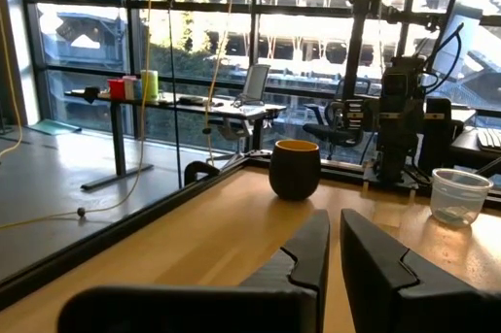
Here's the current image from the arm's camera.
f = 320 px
[request] Teleop here, how wide is the cup at (295, 160) so I can set the jaws?
[reply] That'd be about 99 millimetres.
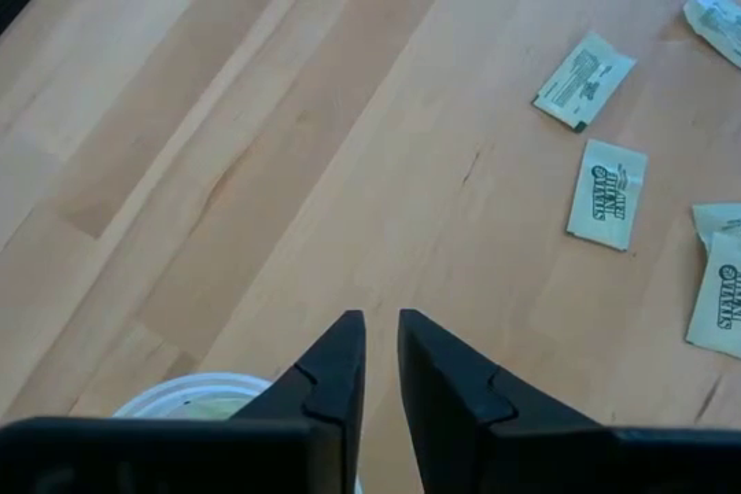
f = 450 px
[request] Teleop here, how wide is the Truvia packet at (572, 96) so I can set the jaws?
[reply] That'd be about 34 millimetres.
